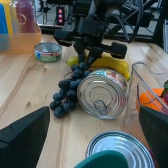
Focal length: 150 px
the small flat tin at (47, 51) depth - 44.4 centimeters
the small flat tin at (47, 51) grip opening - 8.0 centimeters
